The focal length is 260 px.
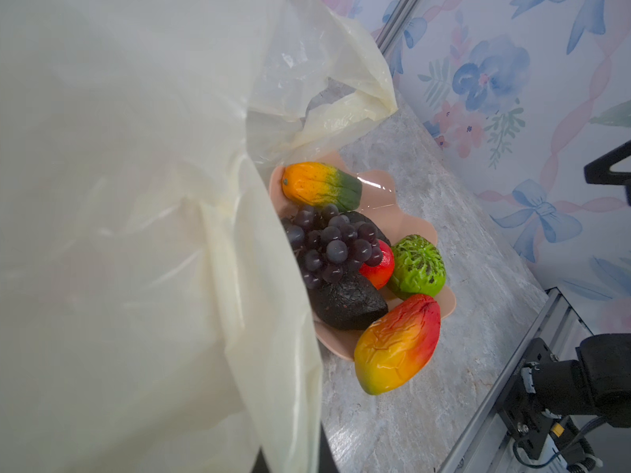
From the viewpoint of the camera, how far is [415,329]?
0.236 meters

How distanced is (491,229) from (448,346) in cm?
33.6

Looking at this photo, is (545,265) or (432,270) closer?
(432,270)

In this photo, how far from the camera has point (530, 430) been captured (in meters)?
0.366

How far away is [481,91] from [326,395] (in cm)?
72.8

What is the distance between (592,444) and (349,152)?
0.548 meters

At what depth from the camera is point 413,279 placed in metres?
0.296

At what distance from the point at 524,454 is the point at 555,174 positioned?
513mm

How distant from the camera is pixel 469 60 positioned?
672mm

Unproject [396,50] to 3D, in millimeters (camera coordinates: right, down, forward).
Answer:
(235, -507, 799)

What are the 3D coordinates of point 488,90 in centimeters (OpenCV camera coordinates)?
(40.2, -32.1, 65.5)

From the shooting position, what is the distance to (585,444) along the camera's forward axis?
1.286 ft

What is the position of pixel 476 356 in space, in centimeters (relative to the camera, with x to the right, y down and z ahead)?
(23.3, 16.4, 40.0)

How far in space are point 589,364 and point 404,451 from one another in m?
0.265

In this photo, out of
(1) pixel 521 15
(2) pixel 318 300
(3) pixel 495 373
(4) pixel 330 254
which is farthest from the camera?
(1) pixel 521 15

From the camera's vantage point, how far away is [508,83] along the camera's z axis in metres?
0.625

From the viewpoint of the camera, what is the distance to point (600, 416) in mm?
348

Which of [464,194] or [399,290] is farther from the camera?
[464,194]

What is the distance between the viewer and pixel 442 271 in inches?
11.94

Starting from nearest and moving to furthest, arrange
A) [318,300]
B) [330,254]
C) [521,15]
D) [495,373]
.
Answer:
[330,254] → [318,300] → [495,373] → [521,15]

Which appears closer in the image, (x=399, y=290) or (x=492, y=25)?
(x=399, y=290)

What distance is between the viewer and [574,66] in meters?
0.545

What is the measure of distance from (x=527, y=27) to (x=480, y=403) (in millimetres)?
683
